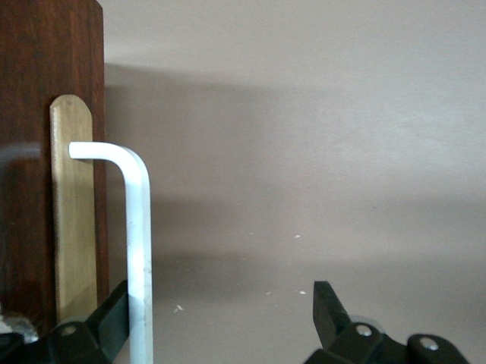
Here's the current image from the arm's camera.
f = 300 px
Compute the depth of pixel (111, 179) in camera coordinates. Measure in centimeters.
I'd say 28cm.

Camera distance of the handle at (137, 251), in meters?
0.13m, roughly.

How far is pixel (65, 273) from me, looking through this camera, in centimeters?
Estimated at 13cm.

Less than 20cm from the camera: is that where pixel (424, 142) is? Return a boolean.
False

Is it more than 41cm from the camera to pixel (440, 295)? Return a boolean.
False

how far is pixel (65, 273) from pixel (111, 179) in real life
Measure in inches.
Just about 6in.

